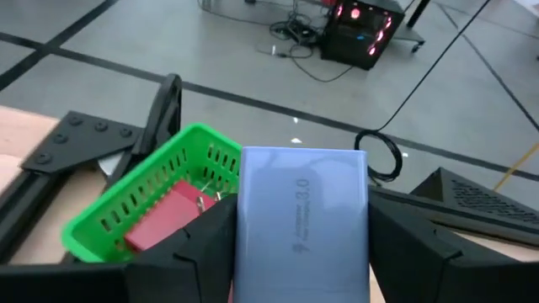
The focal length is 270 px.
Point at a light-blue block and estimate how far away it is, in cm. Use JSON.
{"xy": [302, 211], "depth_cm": 9.0}
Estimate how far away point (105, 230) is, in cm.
16.3
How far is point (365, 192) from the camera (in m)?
0.09
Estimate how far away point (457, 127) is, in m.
2.05
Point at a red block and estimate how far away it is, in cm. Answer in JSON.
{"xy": [164, 218], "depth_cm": 18.2}
